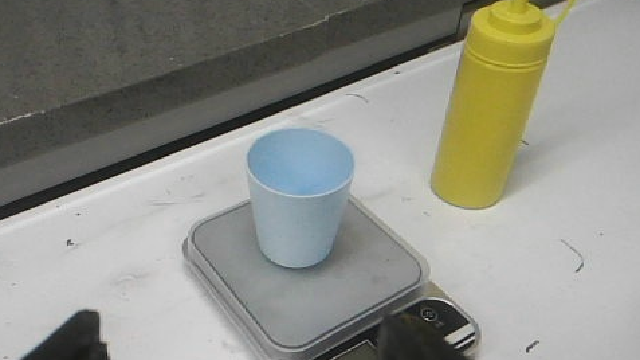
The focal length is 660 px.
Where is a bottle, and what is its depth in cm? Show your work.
Location: (510, 35)
Edge pixels: (465, 40), (542, 72)
Size in the image = √((542 − 465)² + (72 − 40)²) = 83 px
Actual size ≈ 6.2 cm
Depth = focal length × actual size ÷ size in the image = 660 × 6.2 ÷ 83 = 49.3 cm
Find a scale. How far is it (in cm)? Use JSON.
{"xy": [310, 321], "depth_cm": 44.9}
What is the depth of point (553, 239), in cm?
55.8
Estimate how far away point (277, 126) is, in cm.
68.4
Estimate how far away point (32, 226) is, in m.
0.574
